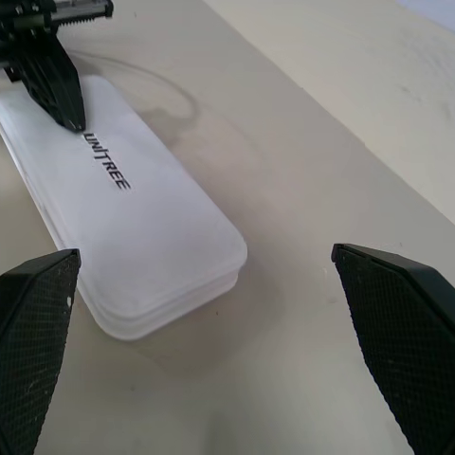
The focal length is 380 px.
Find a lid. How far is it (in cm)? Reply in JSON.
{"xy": [118, 198], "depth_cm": 21.7}
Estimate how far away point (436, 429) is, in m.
0.06
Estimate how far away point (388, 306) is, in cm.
7.7
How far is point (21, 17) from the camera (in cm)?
23.4
